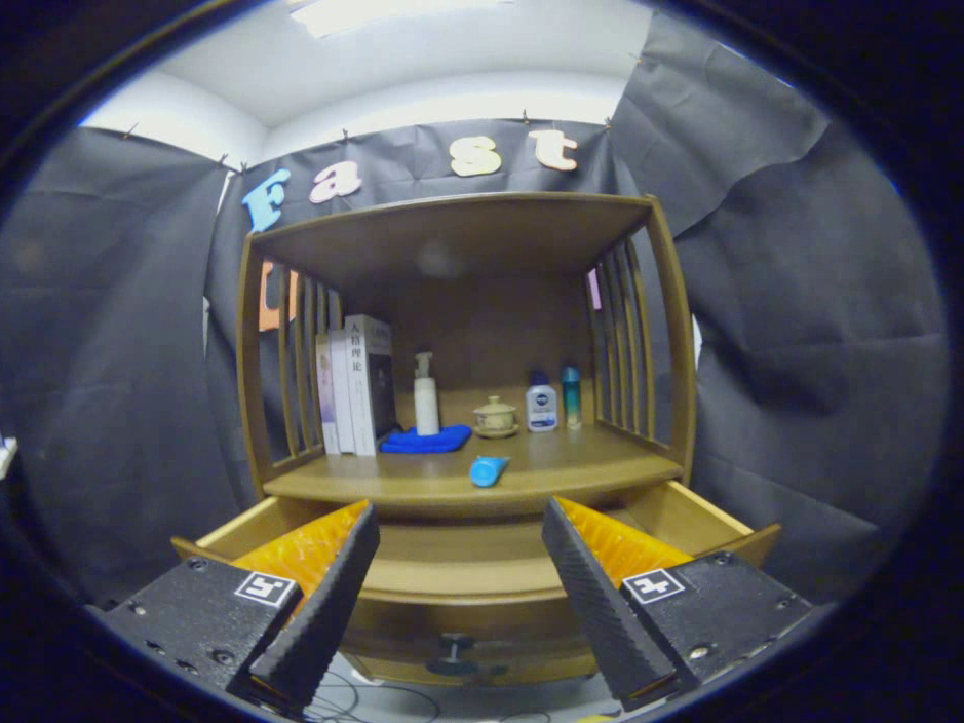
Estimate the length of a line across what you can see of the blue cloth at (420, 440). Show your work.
Actual size ≈ 15.5 cm
Edge pixels: (381, 445), (470, 436)
Size in pixels = √((470 − 381)² + (445 − 436)²) = 89 px
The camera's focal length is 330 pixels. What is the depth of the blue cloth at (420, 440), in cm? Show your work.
Depth = focal length × actual size ÷ size in pixels = 330 × 15.5 ÷ 89 = 57.5 cm
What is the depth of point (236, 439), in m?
1.03
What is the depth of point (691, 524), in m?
0.24
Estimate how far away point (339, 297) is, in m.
0.67
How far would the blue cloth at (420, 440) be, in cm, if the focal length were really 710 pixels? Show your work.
Depth = focal length × actual size ÷ size in pixels = 710 × 15.5 ÷ 89 = 123.7 cm
